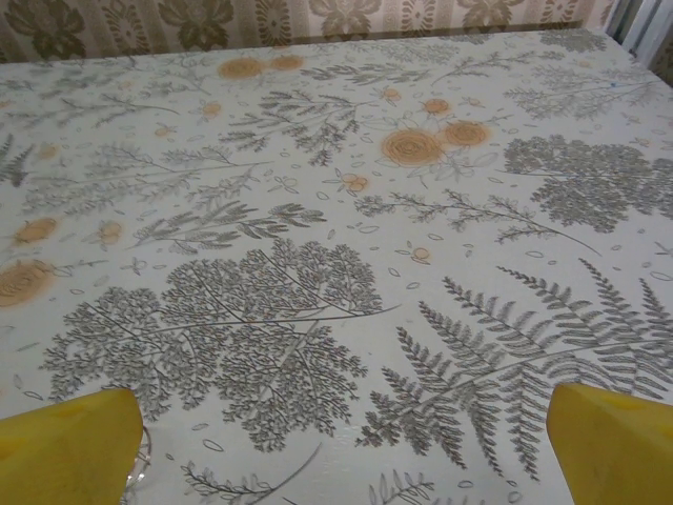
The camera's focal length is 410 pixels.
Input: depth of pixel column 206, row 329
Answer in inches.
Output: 7.5
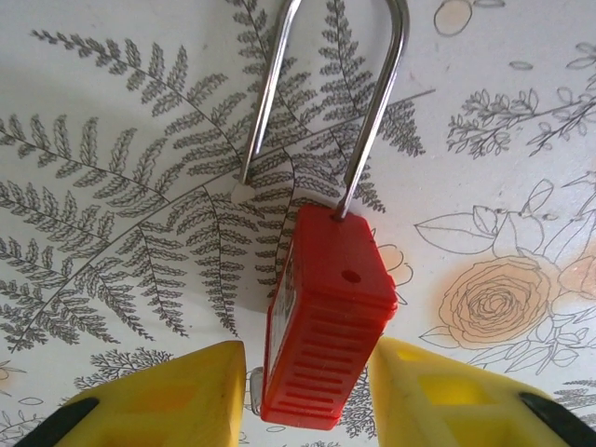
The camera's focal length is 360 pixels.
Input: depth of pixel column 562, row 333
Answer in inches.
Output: 5.1
